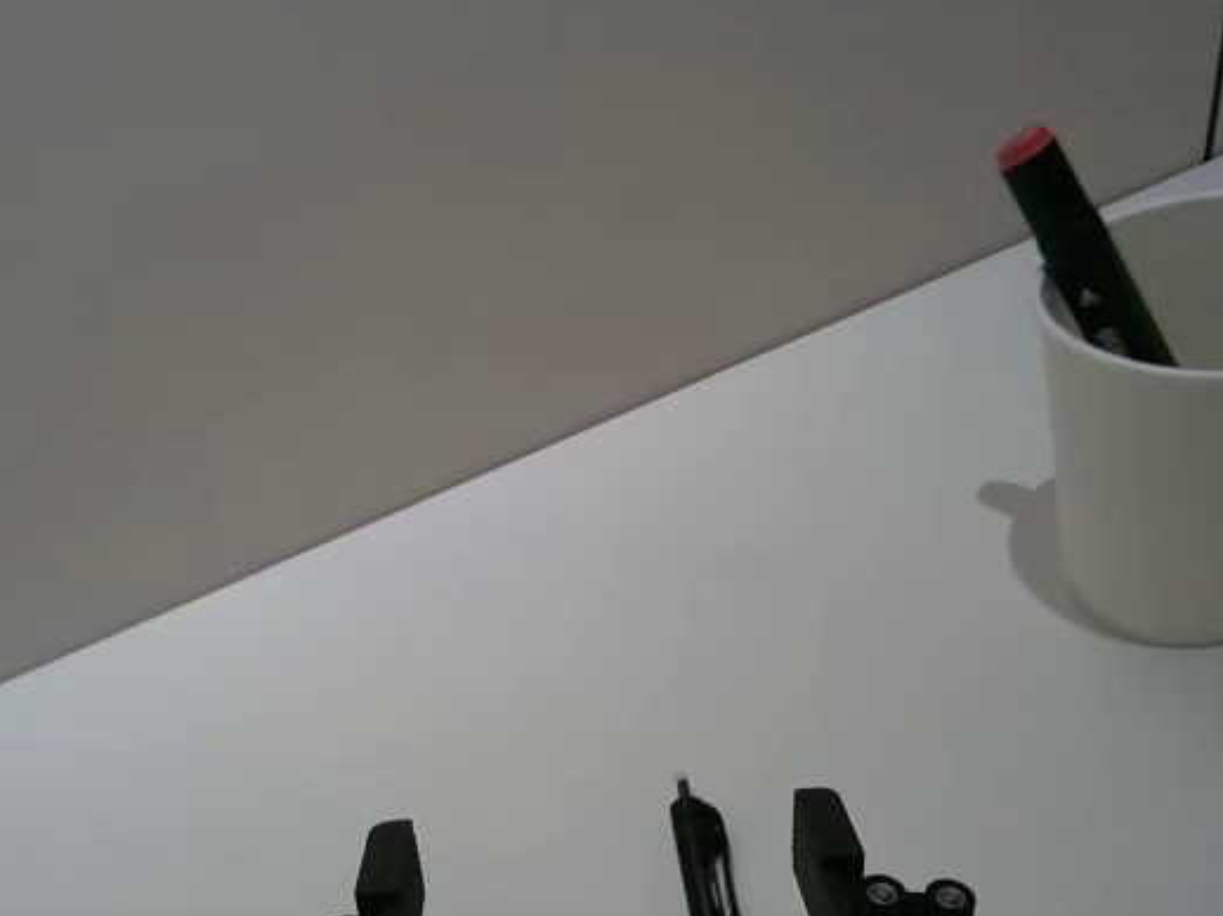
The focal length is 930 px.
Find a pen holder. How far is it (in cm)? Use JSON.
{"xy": [1191, 461], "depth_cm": 22.8}
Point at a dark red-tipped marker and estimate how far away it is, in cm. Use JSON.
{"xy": [1080, 258], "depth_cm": 24.5}
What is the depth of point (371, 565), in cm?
42.6
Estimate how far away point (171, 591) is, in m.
0.439
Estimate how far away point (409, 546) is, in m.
0.428
